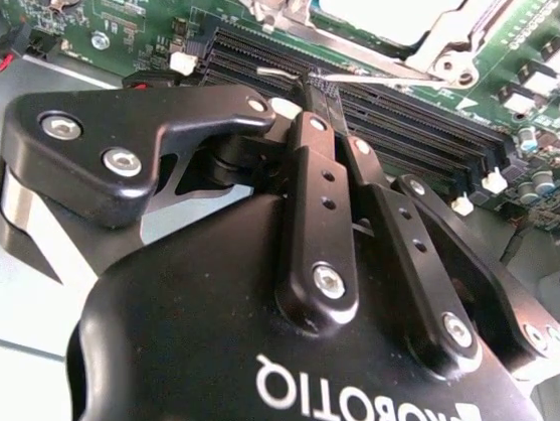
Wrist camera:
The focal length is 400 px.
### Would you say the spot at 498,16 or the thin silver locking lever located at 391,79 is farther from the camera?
thin silver locking lever located at 391,79

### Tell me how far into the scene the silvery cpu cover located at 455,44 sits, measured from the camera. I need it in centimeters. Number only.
14.4

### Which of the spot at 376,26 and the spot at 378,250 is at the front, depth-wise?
spot at 378,250

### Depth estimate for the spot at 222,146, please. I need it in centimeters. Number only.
10.0

